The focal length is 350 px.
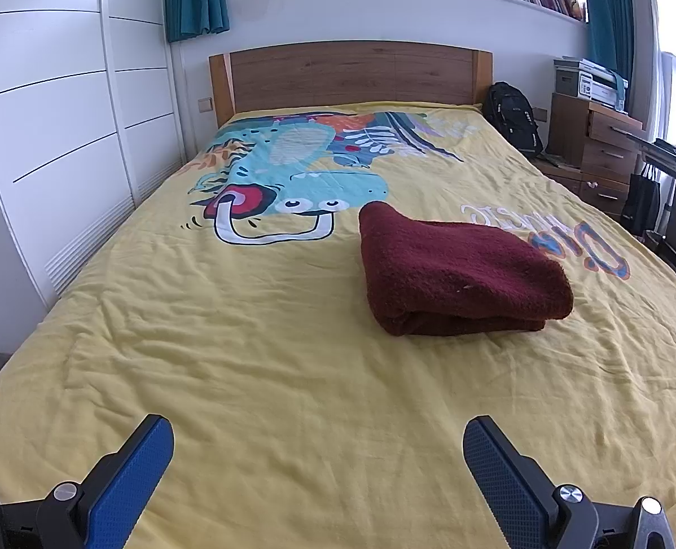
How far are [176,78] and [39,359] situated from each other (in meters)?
1.936

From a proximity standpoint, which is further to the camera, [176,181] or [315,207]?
[176,181]

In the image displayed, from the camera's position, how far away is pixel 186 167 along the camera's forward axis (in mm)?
1238

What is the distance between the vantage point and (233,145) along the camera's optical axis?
4.319ft

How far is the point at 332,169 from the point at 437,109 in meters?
0.968

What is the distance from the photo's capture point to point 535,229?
2.152 feet

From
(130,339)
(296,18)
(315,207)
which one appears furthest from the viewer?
(296,18)

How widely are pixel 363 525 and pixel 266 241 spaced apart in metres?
0.494

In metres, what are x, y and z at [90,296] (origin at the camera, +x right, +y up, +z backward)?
(-0.451, -0.028, -0.515)

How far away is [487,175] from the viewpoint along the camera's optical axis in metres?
0.984

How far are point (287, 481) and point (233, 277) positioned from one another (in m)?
0.338

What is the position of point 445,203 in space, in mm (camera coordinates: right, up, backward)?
(243, 164, -746)

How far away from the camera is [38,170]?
0.737m

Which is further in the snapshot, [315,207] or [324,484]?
[315,207]

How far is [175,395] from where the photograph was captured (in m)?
0.333

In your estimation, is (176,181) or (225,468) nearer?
(225,468)

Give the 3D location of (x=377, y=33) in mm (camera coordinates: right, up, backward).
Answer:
(238, 1348, -1574)

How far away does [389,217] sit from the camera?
0.494 meters

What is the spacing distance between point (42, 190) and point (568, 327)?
133.2 centimetres

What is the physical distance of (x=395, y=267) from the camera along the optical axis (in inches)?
14.97

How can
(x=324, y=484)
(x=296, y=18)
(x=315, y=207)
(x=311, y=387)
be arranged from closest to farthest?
(x=324, y=484) → (x=311, y=387) → (x=315, y=207) → (x=296, y=18)

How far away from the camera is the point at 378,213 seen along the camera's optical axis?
509 mm

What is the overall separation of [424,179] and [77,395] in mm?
904
